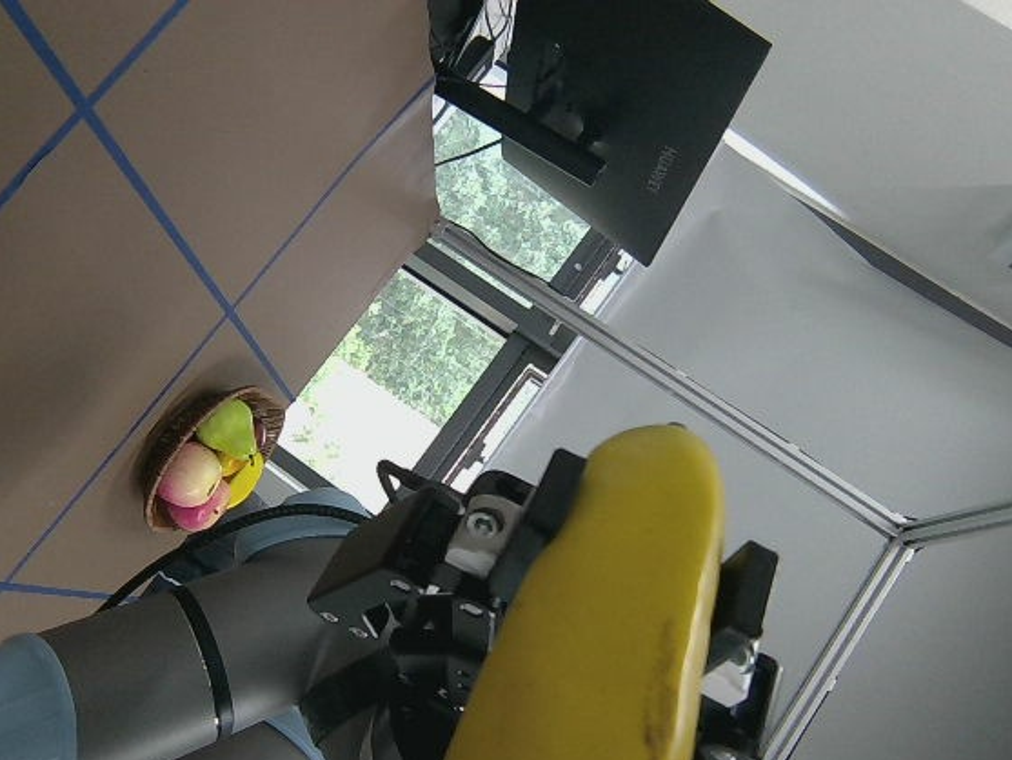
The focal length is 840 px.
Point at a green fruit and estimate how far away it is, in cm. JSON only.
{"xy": [226, 431], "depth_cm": 105.4}
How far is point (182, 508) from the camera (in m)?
1.084
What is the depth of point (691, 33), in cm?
95.7
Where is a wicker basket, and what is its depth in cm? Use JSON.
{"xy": [182, 426], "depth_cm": 103.3}
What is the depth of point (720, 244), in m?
2.817
